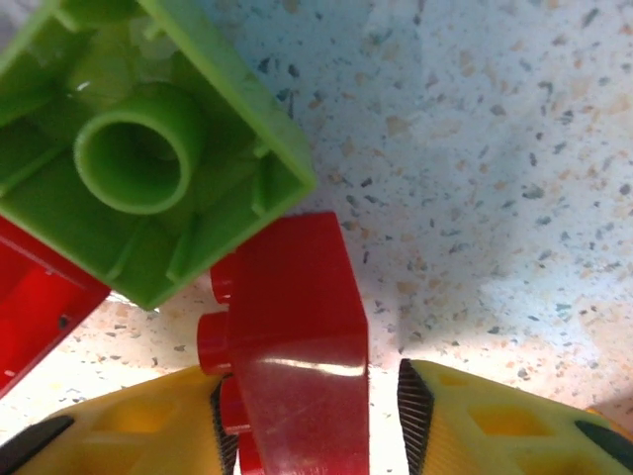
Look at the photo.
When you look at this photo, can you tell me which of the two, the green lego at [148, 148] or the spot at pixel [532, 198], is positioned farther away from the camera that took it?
The spot at pixel [532, 198]
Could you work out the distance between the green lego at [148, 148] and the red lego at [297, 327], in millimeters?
35 mm
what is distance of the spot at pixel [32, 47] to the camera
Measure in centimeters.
3.9 cm
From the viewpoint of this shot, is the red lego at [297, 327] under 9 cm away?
Yes
